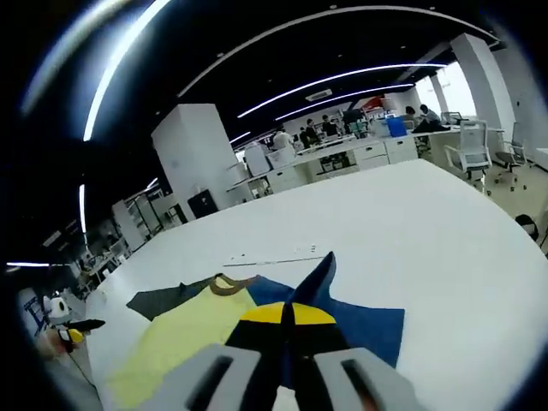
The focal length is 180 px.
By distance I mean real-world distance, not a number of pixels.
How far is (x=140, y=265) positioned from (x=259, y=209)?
81.0 centimetres

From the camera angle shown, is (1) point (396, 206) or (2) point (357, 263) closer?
(2) point (357, 263)

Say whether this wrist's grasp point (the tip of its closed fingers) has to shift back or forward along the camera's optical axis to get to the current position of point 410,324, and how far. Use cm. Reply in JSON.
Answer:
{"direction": "forward", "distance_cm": 2.2}

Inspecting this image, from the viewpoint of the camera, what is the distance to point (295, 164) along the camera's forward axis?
85.63 inches

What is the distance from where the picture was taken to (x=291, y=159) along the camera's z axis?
2299 millimetres

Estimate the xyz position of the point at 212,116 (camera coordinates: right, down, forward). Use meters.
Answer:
(-1.330, -1.886, 2.790)

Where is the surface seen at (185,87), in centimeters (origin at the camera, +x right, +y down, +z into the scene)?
(-155.7, -205.5, 196.8)

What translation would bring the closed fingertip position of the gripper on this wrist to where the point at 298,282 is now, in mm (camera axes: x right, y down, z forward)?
(14, 59, 183)

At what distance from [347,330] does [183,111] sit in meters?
3.219

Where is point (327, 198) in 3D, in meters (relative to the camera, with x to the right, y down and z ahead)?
(0.158, -0.074, 0.650)

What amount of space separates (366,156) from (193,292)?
2062 millimetres

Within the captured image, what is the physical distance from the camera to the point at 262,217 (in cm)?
72.2

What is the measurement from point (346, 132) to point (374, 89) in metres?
1.948

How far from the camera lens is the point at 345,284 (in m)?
0.261

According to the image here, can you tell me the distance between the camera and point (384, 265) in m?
0.260

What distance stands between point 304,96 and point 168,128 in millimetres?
4227

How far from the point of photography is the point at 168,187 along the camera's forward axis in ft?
9.858

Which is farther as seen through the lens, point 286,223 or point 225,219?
point 225,219

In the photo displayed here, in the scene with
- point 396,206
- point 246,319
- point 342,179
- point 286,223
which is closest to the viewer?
point 246,319

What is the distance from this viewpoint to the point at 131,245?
163.10 inches

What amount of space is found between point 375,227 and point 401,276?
0.533ft

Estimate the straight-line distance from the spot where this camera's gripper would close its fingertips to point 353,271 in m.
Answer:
0.187

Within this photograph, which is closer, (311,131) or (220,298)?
(220,298)

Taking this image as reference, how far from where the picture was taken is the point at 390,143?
165.9 cm

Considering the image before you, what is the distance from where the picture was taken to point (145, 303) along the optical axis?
1.303 ft

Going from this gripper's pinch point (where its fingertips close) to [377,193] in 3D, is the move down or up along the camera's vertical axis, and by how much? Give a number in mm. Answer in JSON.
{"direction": "up", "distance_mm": 133}

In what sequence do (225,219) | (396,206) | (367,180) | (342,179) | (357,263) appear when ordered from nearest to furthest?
(357,263)
(396,206)
(367,180)
(342,179)
(225,219)
